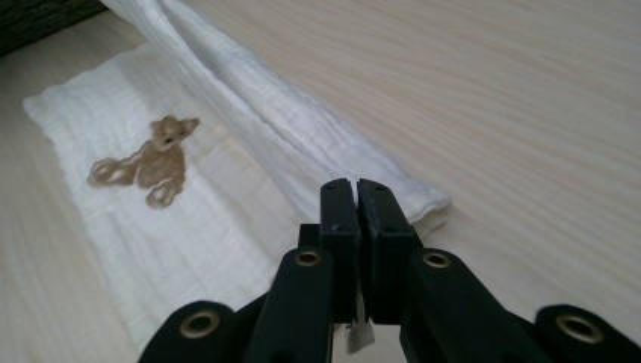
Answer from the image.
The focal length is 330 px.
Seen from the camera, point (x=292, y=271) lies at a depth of 2.6 in.
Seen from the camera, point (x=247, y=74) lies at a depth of 8.1 in.
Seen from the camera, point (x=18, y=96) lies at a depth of 11.1 in.
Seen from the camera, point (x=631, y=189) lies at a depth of 7.1 in.
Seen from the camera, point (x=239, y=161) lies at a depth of 8.5 in.
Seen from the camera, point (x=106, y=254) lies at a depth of 7.3 in.
